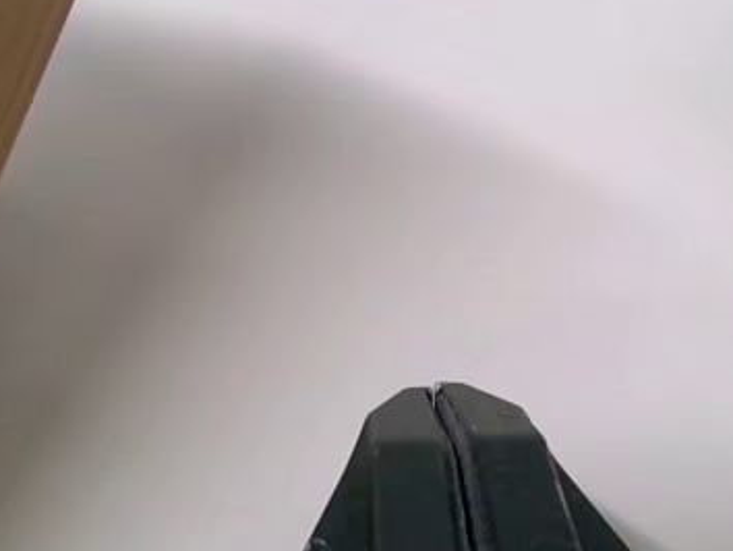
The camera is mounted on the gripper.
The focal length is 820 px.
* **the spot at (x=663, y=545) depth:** 10 cm
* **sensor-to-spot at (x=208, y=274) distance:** 14 cm
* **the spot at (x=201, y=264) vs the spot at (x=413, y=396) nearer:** the spot at (x=413, y=396)
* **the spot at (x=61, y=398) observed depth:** 13 cm
